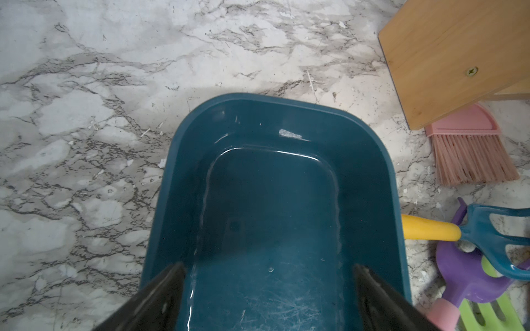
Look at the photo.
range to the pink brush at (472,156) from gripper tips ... 31.1 centimetres
